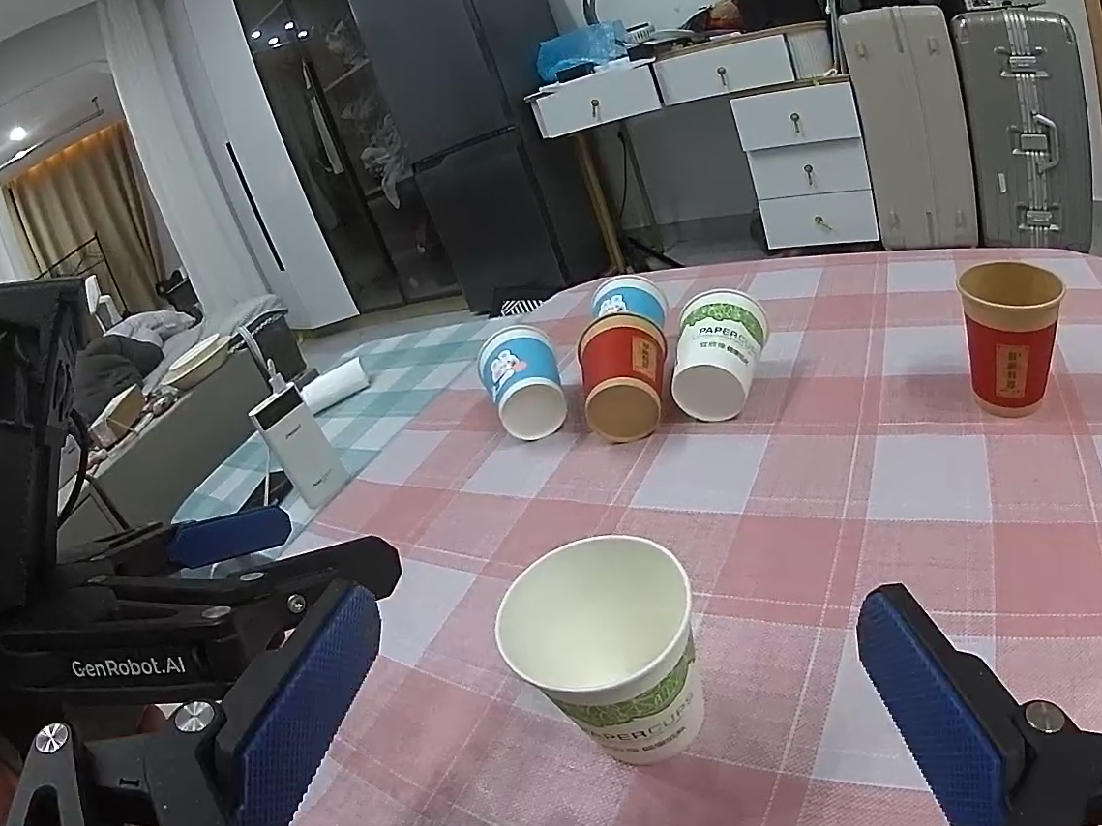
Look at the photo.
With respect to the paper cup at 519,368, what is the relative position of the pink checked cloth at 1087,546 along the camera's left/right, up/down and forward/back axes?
32.6 centimetres right, then 11.1 centimetres down, then 24.4 centimetres back
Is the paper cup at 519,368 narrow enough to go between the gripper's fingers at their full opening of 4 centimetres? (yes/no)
No
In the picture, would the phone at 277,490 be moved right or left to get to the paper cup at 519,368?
Right
